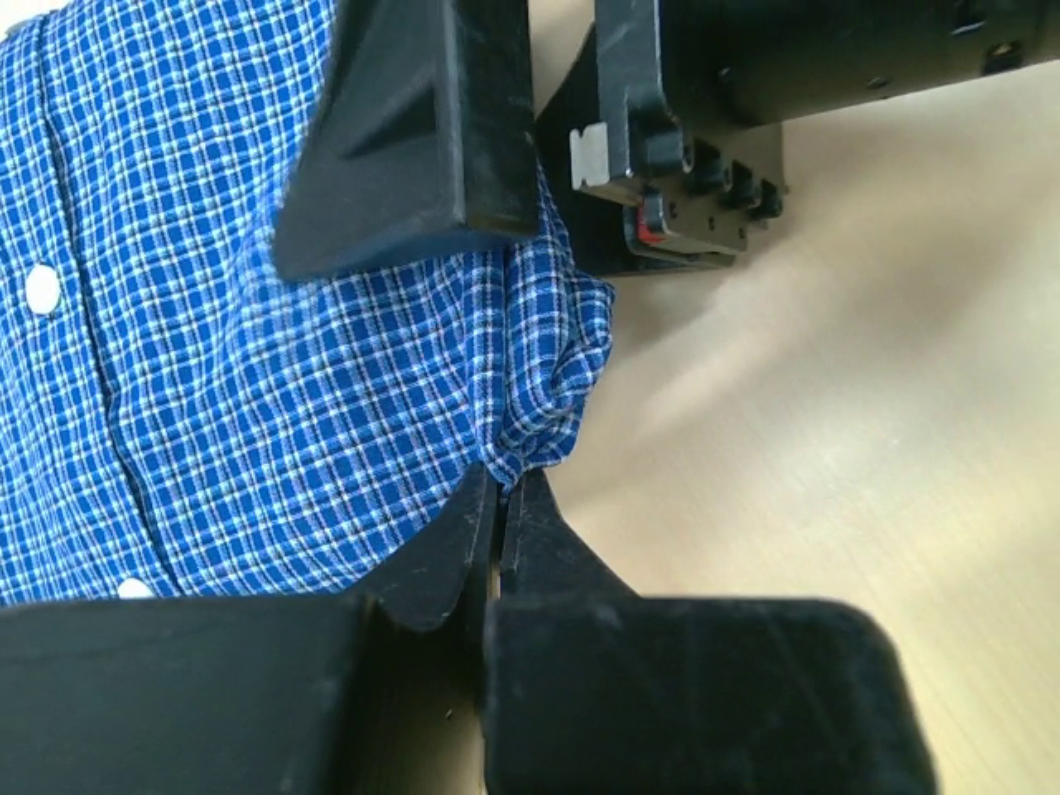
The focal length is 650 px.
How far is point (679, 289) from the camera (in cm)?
19.1
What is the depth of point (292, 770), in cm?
2.9
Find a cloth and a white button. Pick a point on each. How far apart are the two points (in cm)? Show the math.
Cloth: at (222, 429), depth ≈ 18.9 cm
White button: at (42, 282), depth ≈ 20.8 cm
Gap across the image ≈ 8.3 cm
Depth gap = 20.8 - 18.9 = 1.9 cm
Straight-line distance = √(gap across the image² + depth gap²) = √(8.3² + 1.9²) = 8.5 cm
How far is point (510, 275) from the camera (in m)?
0.149
